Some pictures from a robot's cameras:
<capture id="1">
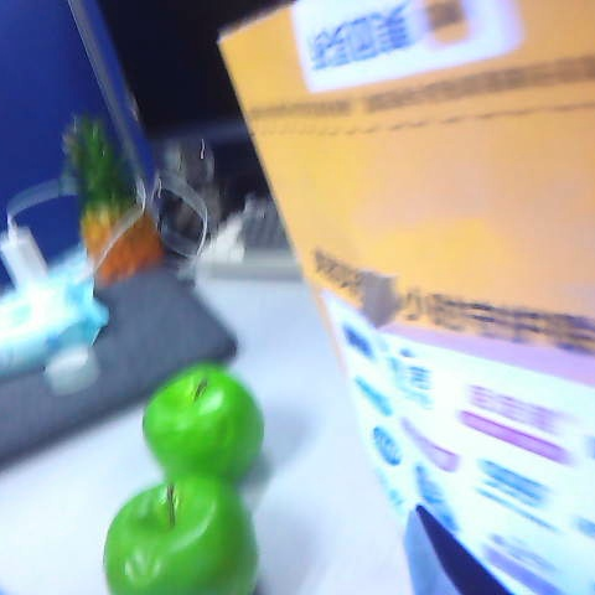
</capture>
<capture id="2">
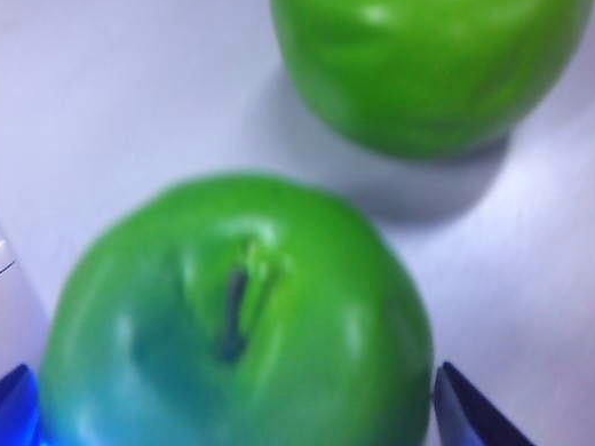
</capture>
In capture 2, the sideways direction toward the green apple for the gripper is right.
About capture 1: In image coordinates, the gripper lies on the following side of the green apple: right.
